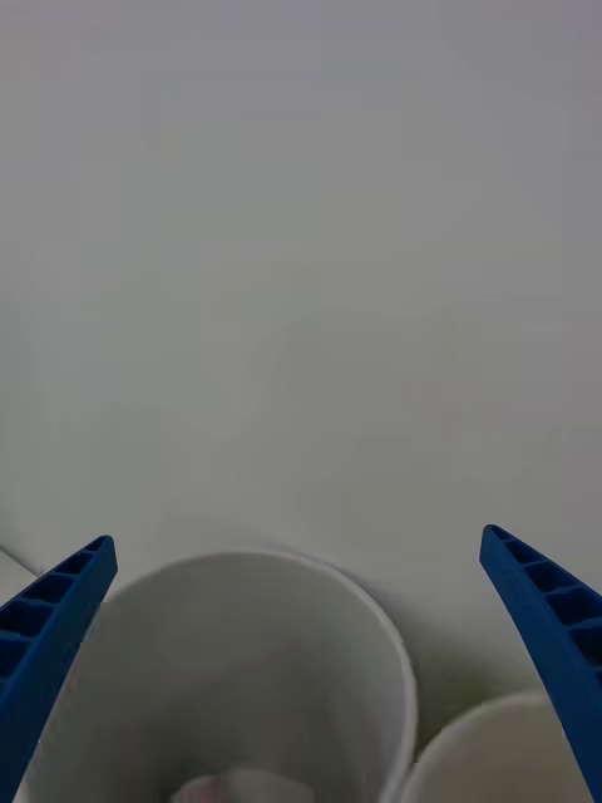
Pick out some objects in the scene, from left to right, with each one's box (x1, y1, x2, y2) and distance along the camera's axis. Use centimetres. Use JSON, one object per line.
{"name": "white cup", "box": [25, 552, 416, 803], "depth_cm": 37.6}
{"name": "white cup", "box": [401, 691, 592, 803], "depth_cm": 25.6}

